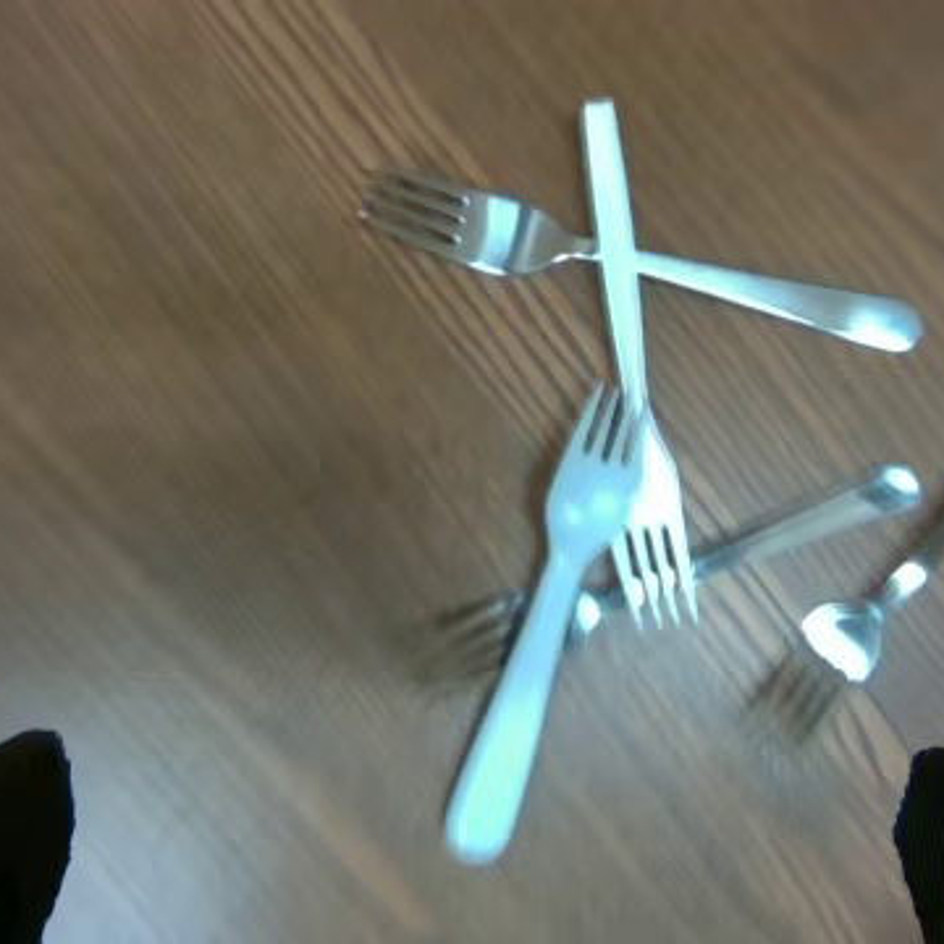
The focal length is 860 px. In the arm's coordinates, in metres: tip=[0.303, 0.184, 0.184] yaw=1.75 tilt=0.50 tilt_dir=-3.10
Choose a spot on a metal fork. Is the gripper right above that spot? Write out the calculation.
Metal fork: at (478, 226)
Spot straight below the gripper: (445, 598)
Error right in the picture ≈ 0.008 m
Error up in the picture ≈ 0.124 m
Picture right, in the arm's axes = (cos(yaw), sin(yaw)) = (cos(1.75), sin(1.75)) = (-0.178, 0.984)
Picture up, in the arm's axes = (-sin(yaw), cos(yaw)) = (-0.984, -0.178)
Move = error right × picture right + error up × picture up = 0.008 × (-0.178, 0.984) + 0.124 × (-0.984, -0.178) = (-0.123, -0.014) m
Target = tip + move = (0.303, 0.184) + (-0.123, -0.014) = (0.180, 0.170) m
Distance to move = √((-0.123)² + (-0.014)²) = 0.124 m
Lined up (within 0.02 m)? 0.124 ≥ 0.02, so no
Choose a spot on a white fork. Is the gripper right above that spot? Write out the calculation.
White fork: at (649, 549)
Spot straight below the gripper: (445, 598)
Error right in the picture ≈ 0.067 m
Error up in the picture ≈ 0.017 m
Picture right, in the arm's axes = (cos(yaw), sin(yaw)) = (cos(1.75), sin(1.75)) = (-0.178, 0.984)
Picture up, in the arm's axes = (-sin(yaw), cos(yaw)) = (-0.984, -0.178)
Move = error right × picture right + error up × picture up = 0.067 × (-0.178, 0.984) + 0.017 × (-0.984, -0.178) = (-0.029, 0.063) m
Target = tip + move = (0.303, 0.184) + (-0.029, 0.063) = (0.274, 0.247) m
Distance to move = √((-0.029)² + 0.063²) = 0.069 m
Lined up (within 0.02 m)? 0.069 ≥ 0.02, so no
